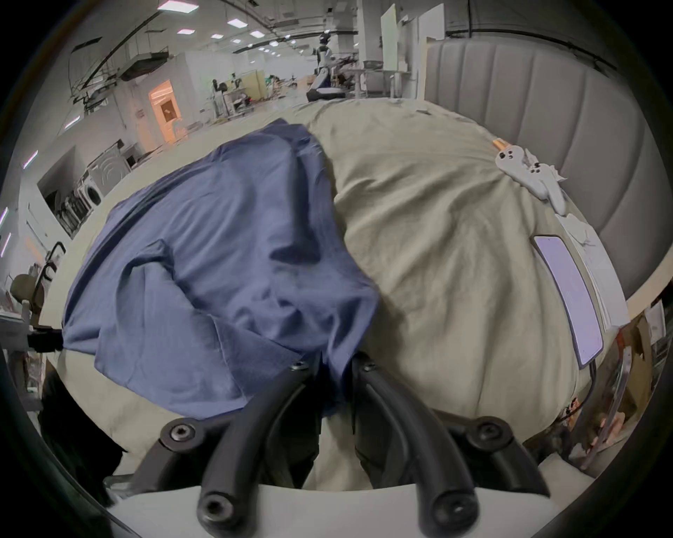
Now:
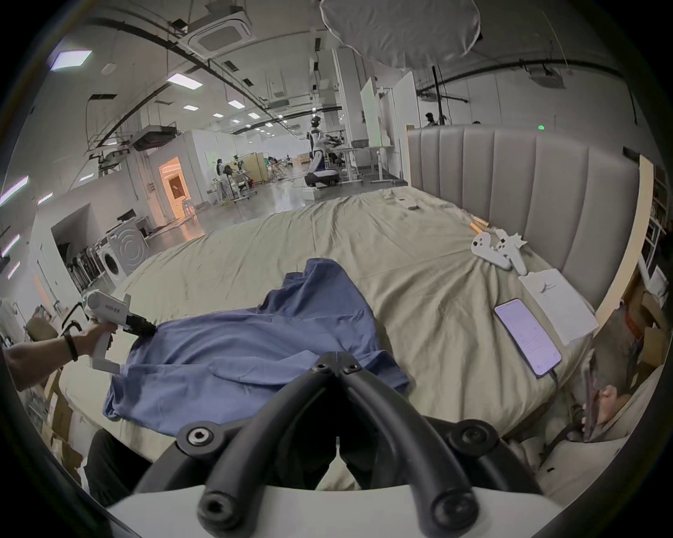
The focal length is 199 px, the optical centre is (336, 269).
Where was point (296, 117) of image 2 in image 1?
[305, 37]
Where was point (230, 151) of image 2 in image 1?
[228, 71]
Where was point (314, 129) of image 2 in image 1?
[323, 46]
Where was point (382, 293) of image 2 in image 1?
[360, 176]
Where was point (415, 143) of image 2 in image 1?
[434, 55]
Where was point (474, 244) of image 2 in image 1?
[501, 156]
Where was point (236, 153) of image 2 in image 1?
[234, 71]
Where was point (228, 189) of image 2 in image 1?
[222, 107]
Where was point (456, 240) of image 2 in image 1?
[475, 148]
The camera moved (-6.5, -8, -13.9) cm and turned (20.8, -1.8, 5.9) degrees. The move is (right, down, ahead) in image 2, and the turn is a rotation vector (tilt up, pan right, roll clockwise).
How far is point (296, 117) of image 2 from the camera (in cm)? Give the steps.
Match in image 1: (305, 37)
Lens distortion: too large to triangulate
Estimated depth ≈ 566.6 cm
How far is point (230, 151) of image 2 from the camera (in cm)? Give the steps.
Match in image 1: (228, 71)
Lens distortion: too large to triangulate
Estimated depth ≈ 585.1 cm
